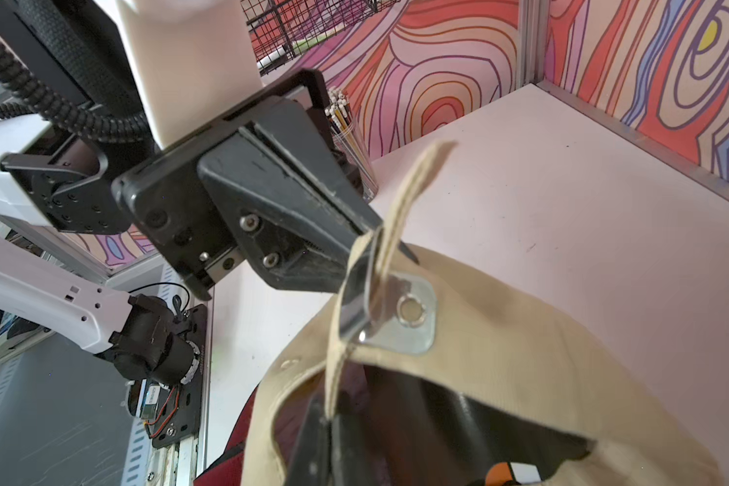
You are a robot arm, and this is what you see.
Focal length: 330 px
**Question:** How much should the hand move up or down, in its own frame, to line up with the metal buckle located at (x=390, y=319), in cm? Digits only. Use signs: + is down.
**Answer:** -3

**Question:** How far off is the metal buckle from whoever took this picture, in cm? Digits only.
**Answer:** 8

